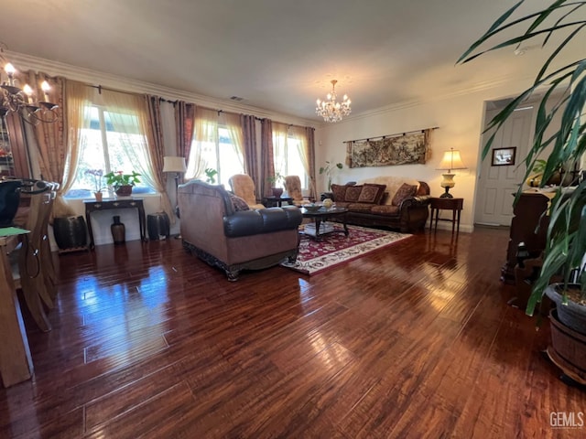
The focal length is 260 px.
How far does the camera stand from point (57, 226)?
3.45 m

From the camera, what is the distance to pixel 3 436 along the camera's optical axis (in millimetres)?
1054

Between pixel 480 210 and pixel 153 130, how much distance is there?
21.7 ft

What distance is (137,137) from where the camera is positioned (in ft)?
13.8

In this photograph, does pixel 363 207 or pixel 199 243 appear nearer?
pixel 199 243

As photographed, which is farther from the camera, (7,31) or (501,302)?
(7,31)

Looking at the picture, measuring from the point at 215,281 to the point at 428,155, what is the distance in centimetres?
473

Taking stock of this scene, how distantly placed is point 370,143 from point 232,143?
125 inches

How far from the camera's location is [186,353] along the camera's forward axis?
1522 mm

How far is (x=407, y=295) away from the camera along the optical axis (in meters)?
2.19

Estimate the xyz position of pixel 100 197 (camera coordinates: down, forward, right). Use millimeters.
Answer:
(-337, 3834, -2897)

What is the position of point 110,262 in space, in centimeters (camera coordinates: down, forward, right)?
(53, 314, -225)

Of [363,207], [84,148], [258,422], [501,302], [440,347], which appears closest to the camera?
[258,422]

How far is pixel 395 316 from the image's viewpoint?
1877 mm

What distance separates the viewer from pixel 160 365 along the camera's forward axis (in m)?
1.43

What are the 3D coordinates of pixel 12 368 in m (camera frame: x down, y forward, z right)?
(0.76, 1.30, -1.43)

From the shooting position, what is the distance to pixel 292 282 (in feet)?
8.13

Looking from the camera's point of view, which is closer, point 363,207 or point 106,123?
point 106,123

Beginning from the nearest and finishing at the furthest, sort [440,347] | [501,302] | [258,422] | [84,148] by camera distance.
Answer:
[258,422] → [440,347] → [501,302] → [84,148]

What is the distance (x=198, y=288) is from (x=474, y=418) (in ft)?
6.92

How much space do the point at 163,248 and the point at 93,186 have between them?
154 cm

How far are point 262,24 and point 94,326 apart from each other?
3127 mm

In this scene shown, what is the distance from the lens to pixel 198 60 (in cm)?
343
